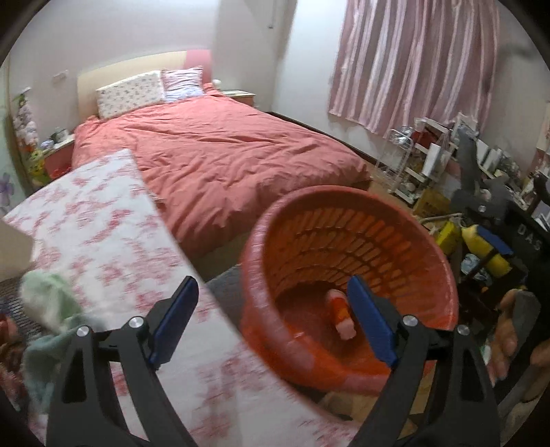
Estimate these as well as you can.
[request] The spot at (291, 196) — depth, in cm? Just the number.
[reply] 27.6
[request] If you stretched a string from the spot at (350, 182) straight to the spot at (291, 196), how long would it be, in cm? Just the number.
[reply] 86.7
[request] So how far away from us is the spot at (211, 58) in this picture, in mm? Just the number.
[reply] 1833
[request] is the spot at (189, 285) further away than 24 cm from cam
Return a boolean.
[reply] False
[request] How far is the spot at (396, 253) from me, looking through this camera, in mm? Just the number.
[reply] 310
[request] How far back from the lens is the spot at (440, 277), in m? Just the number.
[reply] 0.223
